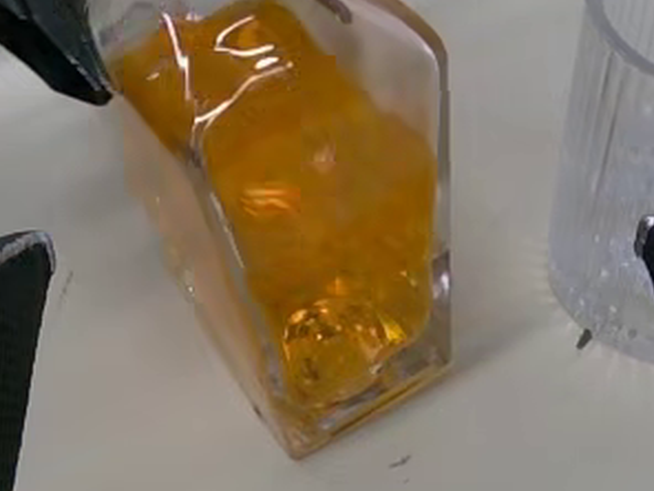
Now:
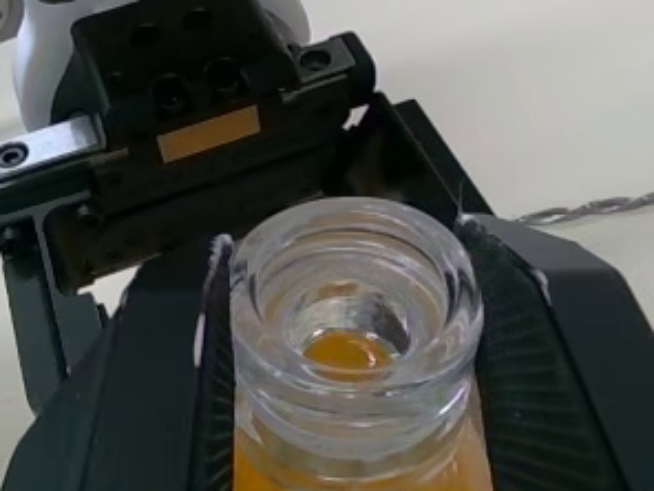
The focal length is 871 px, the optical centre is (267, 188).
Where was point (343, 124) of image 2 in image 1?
out of view
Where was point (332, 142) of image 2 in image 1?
out of view
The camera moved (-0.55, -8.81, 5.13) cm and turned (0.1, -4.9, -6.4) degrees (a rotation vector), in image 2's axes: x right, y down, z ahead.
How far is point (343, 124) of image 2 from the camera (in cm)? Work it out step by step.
Match in image 1: out of view, so can't triangulate
Depth ~ 16.4 cm
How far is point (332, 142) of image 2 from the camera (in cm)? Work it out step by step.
Match in image 1: out of view, so can't triangulate
Depth ~ 16.6 cm
